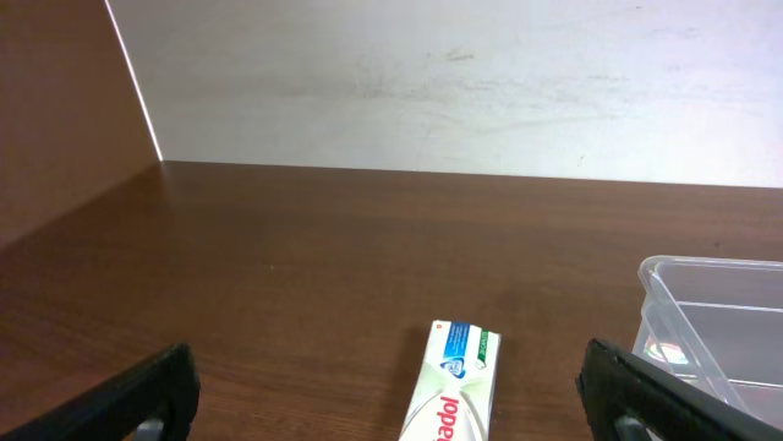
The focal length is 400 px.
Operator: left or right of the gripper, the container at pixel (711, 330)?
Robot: It's right for the container at pixel (711, 330).
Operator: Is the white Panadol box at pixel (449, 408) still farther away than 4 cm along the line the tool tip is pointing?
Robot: Yes.
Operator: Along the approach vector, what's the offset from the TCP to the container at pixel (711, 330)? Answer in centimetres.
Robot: About 13.6 cm, forward only.
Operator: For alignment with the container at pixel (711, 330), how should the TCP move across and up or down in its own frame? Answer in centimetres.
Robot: The alignment correction needed for the container at pixel (711, 330) in the gripper frame is 21.5 cm right and 11.0 cm down.
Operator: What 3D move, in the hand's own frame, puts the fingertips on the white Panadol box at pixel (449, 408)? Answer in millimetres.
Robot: Move the gripper 35 mm right, 135 mm down and 95 mm forward.
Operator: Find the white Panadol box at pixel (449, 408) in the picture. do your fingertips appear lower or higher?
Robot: The fingertips are higher in the picture.
